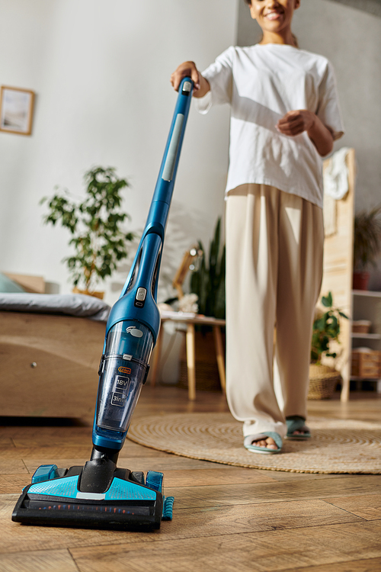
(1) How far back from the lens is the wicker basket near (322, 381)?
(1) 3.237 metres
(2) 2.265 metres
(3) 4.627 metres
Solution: (3)
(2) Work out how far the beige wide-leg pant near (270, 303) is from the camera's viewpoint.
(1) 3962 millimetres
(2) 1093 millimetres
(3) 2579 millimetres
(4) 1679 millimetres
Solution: (3)
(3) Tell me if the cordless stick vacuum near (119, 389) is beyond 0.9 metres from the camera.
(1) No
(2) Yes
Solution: (2)
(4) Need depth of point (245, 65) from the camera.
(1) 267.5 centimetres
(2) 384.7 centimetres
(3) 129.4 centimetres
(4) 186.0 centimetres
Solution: (1)
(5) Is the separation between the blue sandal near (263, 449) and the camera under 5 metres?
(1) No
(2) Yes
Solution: (2)
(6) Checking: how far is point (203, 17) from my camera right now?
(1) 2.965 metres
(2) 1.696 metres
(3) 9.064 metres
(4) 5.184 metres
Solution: (4)
